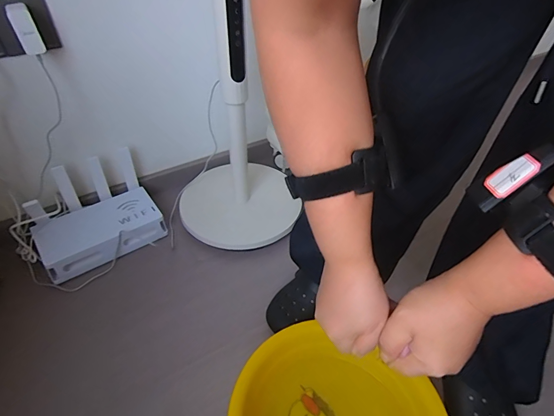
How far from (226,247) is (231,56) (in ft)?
1.293

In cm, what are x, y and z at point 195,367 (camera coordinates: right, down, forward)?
(-14.1, 27.6, 61.4)

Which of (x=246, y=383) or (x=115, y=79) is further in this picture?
(x=115, y=79)

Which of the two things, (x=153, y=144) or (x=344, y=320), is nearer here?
(x=344, y=320)

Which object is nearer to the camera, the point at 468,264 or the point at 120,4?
the point at 468,264

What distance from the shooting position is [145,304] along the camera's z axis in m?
0.697

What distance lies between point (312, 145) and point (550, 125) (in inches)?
10.78

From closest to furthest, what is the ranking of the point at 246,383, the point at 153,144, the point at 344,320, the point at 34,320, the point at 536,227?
1. the point at 536,227
2. the point at 344,320
3. the point at 246,383
4. the point at 34,320
5. the point at 153,144

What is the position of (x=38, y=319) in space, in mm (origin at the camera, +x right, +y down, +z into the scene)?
(-450, 210, 669)

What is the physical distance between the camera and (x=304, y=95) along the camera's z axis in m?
0.256

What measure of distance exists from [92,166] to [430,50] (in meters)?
0.716

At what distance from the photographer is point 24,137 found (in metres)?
0.680

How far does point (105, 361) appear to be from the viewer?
618 mm

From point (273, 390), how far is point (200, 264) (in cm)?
31.2

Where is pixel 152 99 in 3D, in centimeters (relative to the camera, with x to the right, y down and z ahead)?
(-28.8, -25.1, 82.1)

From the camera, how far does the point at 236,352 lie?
631 mm

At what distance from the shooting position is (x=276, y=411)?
0.545 m

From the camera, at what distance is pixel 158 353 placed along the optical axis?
62.9cm

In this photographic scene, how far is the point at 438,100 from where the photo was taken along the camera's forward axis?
39.5cm

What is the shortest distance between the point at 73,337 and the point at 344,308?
56.8 centimetres

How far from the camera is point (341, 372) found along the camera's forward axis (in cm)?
56.7

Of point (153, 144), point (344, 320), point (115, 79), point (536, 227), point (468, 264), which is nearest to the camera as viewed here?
point (536, 227)

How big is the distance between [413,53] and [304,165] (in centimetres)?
18.8
